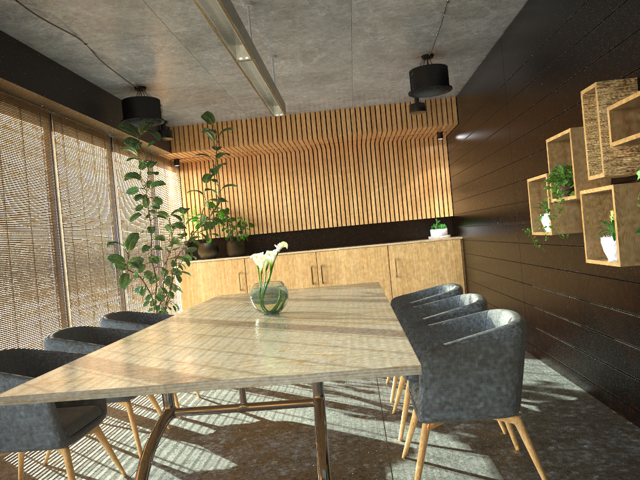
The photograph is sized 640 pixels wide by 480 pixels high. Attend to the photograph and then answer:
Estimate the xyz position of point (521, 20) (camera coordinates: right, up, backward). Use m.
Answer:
(1.95, 2.12, -5.36)

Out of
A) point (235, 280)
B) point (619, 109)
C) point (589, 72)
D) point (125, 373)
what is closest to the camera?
point (125, 373)

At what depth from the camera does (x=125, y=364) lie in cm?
280

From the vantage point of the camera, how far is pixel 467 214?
8712 mm

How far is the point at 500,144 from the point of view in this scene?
6485 mm

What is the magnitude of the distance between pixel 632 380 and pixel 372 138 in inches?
249

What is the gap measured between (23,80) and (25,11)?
768 millimetres

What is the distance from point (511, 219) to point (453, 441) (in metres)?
3.24

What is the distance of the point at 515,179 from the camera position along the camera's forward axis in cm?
600

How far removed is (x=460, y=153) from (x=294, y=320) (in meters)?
5.86

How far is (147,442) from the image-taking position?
280cm

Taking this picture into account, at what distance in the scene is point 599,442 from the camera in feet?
11.7

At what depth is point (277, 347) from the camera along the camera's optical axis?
290 cm

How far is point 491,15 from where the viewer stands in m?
5.44

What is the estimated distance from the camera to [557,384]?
487 cm

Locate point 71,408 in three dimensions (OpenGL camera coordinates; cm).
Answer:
(-162, -110, -362)

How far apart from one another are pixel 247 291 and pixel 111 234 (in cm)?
297

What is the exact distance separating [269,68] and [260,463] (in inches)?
175

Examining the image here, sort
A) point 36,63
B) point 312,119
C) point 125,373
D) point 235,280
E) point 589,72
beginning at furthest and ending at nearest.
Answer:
point 235,280, point 312,119, point 36,63, point 589,72, point 125,373

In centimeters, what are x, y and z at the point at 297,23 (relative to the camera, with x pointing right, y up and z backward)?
(-21, 203, -519)

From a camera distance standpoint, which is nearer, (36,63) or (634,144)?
(634,144)

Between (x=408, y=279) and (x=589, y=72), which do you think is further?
(x=408, y=279)

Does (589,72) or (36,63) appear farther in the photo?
(36,63)
